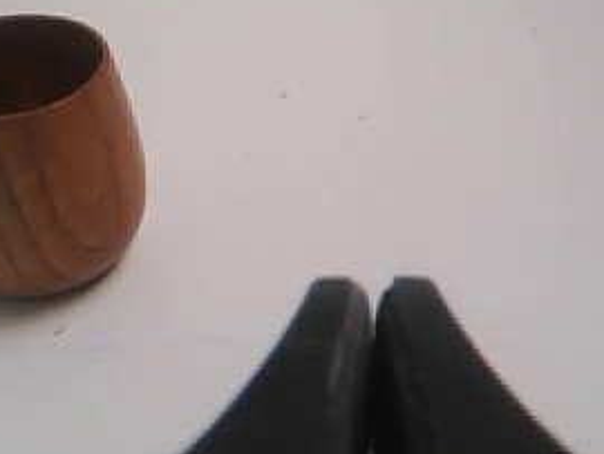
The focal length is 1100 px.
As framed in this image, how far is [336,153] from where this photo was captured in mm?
446

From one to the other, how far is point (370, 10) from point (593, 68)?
11.6 centimetres

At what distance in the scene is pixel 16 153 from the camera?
0.337 m

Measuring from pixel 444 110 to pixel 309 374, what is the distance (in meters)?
0.377

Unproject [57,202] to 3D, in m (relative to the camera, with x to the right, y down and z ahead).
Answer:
(-0.077, -0.008, 0.351)

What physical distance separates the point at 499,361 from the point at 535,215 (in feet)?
0.248

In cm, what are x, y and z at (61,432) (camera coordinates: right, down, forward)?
(-7.1, 6.0, 34.3)

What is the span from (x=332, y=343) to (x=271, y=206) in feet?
1.029

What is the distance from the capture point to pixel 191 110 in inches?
18.65

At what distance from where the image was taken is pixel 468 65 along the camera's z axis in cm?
49.6

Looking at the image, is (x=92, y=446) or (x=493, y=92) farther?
(x=493, y=92)

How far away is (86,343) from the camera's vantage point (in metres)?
0.370

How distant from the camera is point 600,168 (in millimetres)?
433

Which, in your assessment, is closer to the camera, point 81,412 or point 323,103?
point 81,412

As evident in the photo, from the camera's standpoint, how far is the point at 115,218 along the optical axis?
0.370m

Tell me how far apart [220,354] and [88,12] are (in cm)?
24.6

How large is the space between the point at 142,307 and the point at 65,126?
0.073m

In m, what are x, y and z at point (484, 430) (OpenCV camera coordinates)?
(0.014, 0.016, 0.089)

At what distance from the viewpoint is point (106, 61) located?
36.0 centimetres

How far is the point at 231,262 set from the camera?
39.8cm
